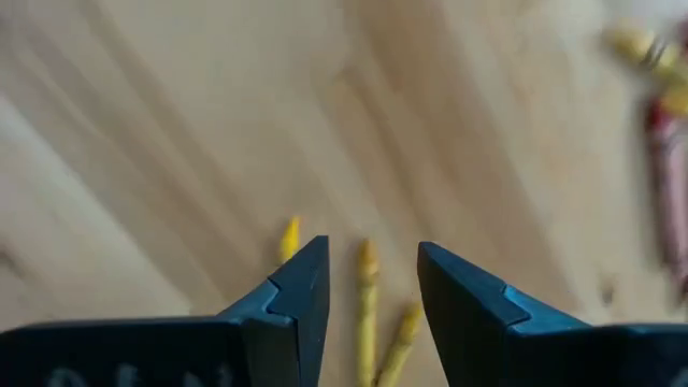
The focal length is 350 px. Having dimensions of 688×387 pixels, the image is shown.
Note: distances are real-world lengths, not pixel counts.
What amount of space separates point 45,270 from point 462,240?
0.194 metres

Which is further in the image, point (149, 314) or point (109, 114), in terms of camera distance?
point (149, 314)

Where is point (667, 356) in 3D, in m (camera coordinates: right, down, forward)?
(0.034, 0.017, 0.037)

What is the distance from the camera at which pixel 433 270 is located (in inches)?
3.60

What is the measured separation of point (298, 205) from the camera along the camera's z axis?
15.7 cm

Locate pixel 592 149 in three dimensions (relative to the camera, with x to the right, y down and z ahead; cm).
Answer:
(11.1, -2.0, 15.9)

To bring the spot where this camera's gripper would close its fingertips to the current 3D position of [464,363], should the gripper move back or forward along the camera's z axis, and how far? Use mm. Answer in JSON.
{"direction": "back", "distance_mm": 34}

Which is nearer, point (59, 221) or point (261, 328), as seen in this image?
point (261, 328)

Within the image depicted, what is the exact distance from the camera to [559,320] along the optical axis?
61mm

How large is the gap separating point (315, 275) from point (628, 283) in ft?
0.608

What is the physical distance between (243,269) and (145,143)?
69 mm

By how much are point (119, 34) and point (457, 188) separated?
0.153 meters

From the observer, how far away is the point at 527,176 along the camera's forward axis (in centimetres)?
16.0

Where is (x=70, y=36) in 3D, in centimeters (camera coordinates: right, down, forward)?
(-10.8, -6.1, 13.3)

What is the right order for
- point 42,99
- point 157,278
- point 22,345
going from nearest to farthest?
point 22,345 → point 42,99 → point 157,278

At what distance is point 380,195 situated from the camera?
0.519 feet

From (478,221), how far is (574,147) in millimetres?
54

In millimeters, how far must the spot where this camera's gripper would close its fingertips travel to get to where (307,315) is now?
48

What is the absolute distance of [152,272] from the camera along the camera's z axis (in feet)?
0.529

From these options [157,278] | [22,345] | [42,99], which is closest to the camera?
[22,345]

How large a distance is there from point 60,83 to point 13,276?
3.64 inches

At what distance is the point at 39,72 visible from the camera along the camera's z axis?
0.135 metres

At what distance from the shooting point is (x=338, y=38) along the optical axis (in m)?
0.139

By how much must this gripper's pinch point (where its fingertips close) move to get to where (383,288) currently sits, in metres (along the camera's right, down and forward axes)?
(0.005, 0.028, 0.062)

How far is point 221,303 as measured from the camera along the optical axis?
0.551 ft

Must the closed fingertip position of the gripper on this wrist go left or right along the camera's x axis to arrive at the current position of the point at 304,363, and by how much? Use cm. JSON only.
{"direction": "left", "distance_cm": 2.0}

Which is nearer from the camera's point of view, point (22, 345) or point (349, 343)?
point (22, 345)
